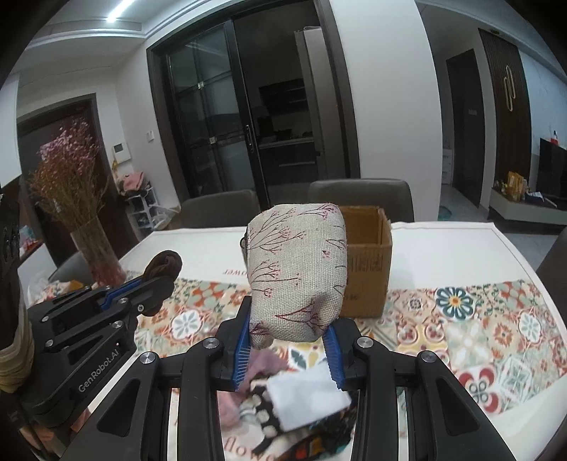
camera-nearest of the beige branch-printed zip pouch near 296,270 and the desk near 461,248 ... The beige branch-printed zip pouch.
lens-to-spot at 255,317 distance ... 0.1 meters.
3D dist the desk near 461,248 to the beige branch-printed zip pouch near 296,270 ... 0.6 meters.
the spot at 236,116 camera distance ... 1.4 meters.
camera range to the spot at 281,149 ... 3.2 meters.
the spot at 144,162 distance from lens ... 1.7 meters.
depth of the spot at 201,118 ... 1.5 meters.
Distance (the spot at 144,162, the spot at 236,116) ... 1.1 meters.
